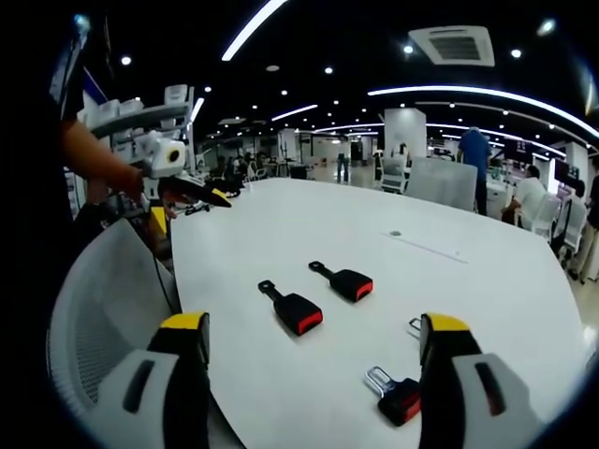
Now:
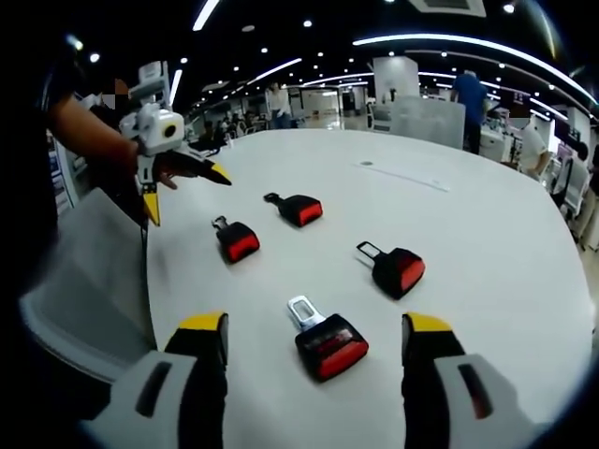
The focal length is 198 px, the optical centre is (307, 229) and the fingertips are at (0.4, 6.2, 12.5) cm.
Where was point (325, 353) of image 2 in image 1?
[407, 406]
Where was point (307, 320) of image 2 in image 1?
[384, 385]
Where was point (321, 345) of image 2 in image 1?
[403, 402]
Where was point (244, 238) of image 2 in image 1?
[311, 314]
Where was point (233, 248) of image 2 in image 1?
[300, 323]
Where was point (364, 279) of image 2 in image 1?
[416, 348]
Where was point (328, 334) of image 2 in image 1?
[405, 393]
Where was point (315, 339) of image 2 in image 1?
[398, 398]
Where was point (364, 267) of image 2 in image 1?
[414, 338]
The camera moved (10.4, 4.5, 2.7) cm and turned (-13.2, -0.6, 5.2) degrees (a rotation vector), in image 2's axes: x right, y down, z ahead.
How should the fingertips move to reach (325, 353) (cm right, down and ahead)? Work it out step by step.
In image 1: (407, 406)
Lens distortion: too large to triangulate
Depth: about 12.7 cm
Right of the camera: about 1.4 cm
Down from the camera: about 9.3 cm
From the fingertips = (right, down, depth) - fingertips = (1.4, 9.3, 12.7) - (0.4, 6.2, 12.5) = (1.0, 3.1, 0.2) cm
If I closed now, would that point be between the fingertips? no
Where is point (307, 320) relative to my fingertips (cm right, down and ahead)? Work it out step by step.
In image 1: (384, 385)
Lens distortion: too large to triangulate
Depth: about 17.6 cm
Right of the camera: about 0.0 cm
Down from the camera: about 8.8 cm
From the fingertips = (right, down, depth) - fingertips = (0.0, 8.8, 17.6) - (0.4, 6.2, 12.5) = (-0.4, 2.6, 5.1) cm
If I closed now, would that point be between the fingertips? no
